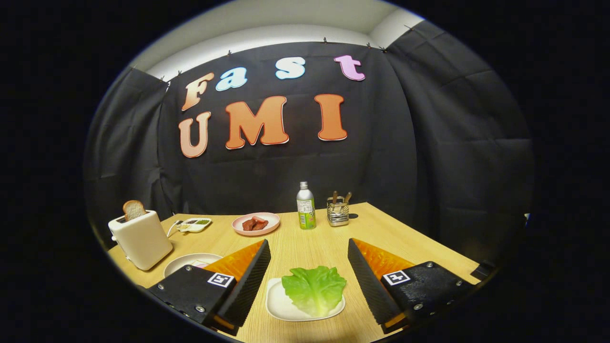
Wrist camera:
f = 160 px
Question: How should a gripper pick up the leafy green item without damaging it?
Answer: Pinch it gently, without crushing it

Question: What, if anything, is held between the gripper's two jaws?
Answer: The jaws are open and do not appear to be holding anything.

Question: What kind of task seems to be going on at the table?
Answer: Preparing or arranging food

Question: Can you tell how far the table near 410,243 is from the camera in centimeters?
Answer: 35.4 cm

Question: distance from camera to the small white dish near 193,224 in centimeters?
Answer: 54.3 cm

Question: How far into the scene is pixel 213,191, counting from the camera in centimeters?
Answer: 85.7 cm

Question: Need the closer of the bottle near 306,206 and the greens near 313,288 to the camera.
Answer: the greens

